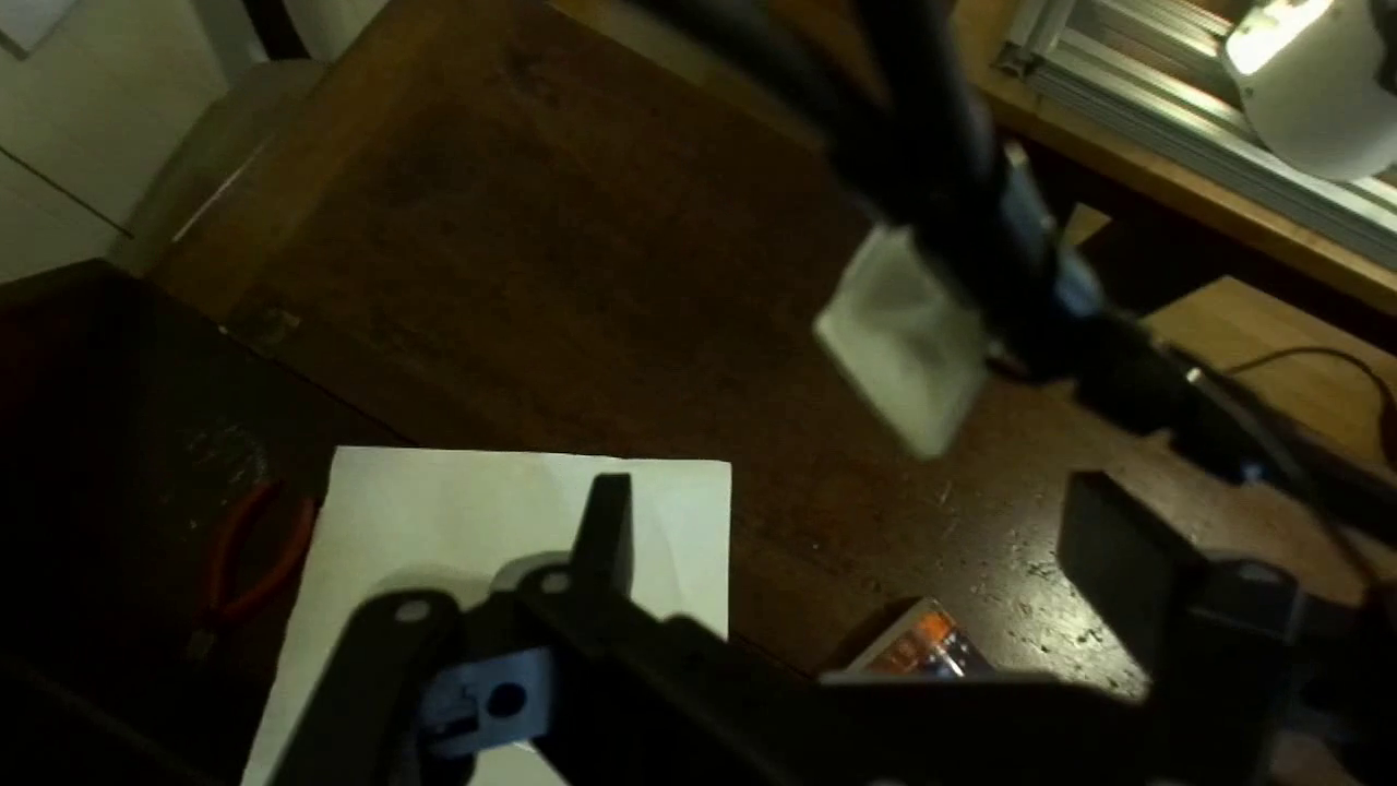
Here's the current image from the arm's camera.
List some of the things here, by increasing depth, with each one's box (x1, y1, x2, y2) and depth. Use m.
1. red-handled pliers: [187, 480, 317, 659]; 0.478 m
2. white paper sheet: [242, 448, 730, 786]; 0.500 m
3. aluminum profile frame: [998, 0, 1397, 270]; 0.643 m

